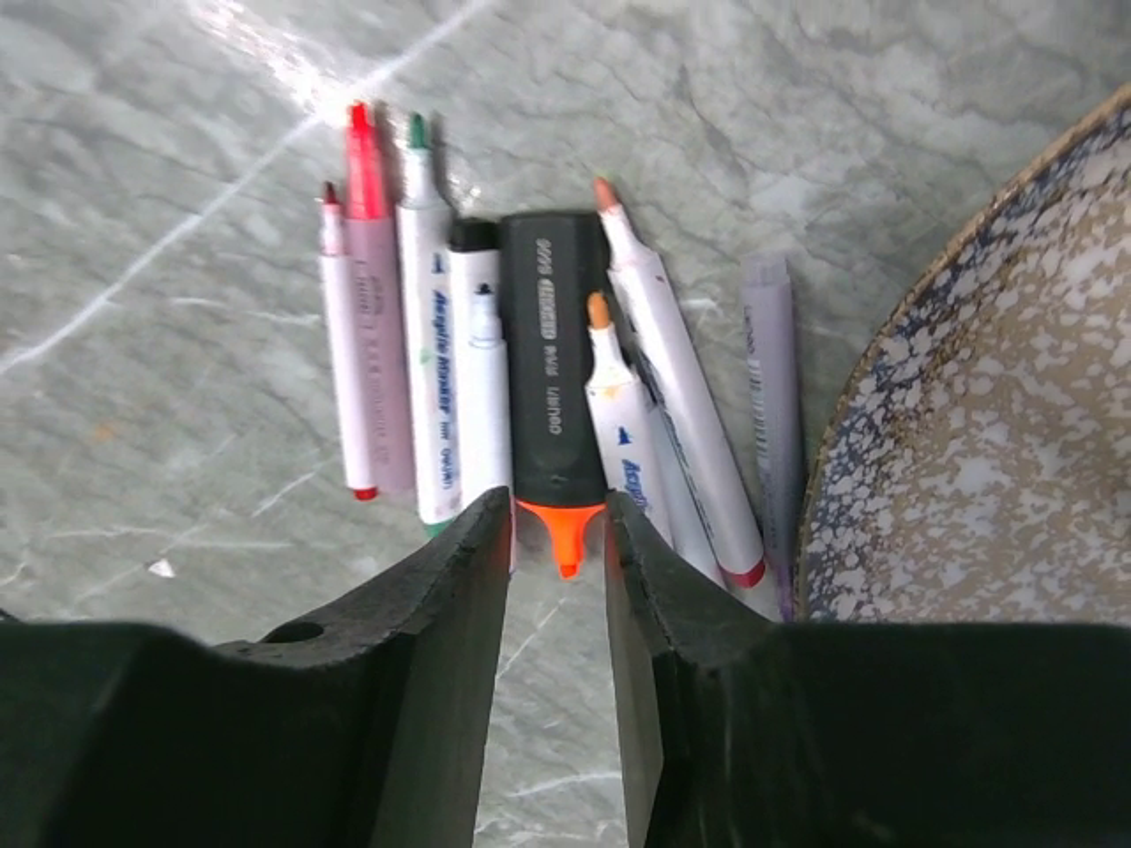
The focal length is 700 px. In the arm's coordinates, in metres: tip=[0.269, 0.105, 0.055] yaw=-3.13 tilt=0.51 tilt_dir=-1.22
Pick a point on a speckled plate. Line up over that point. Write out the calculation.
Speckled plate: pixel (967, 499)
Going straight down, the gripper lands at: (579, 452)
Gap right in the image ~ 0.094 m
Gap up in the image ~ -0.009 m
Image right, in the arm's axes = (cos(yaw), sin(yaw)) = (cos(-3.13), sin(-3.13)) = (-1.000, -0.012)
Image up, in the arm's axes = (-sin(yaw), cos(yaw)) = (0.012, -1.000)
Move = gap right * image right + gap up * image up = 0.094 * (-1.000, -0.012) + (-0.009) * (0.012, -1.000) = (-0.094, 0.008) m
Goal = tip + move = (0.269, 0.105) + (-0.094, 0.008) = (0.175, 0.113) m
Distance to move = sqrt((-0.094)**2 + 0.008**2) = 0.094 m
Lined up before the move (within 0.02 m)? 0.094 >= 0.02, so no
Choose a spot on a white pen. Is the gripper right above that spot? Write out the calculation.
White pen: pixel (340, 299)
Going straight down, the gripper lands at: (579, 452)
Gap right in the image ~ -0.063 m
Gap up in the image ~ 0.035 m
Image right, in the arm's axes = (cos(yaw), sin(yaw)) = (cos(-3.13), sin(-3.13)) = (-1.000, -0.012)
Image up, in the arm's axes = (-sin(yaw), cos(yaw)) = (0.012, -1.000)
Move = gap right * image right + gap up * image up = -0.063 * (-1.000, -0.012) + 0.035 * (0.012, -1.000) = (0.063, -0.034) m
Goal = tip + move = (0.269, 0.105) + (0.063, -0.034) = (0.332, 0.071) m
Distance to move = sqrt(0.063**2 + (-0.034)**2) = 0.072 m
Lined up (within 0.02 m)? 0.072 >= 0.02, so no
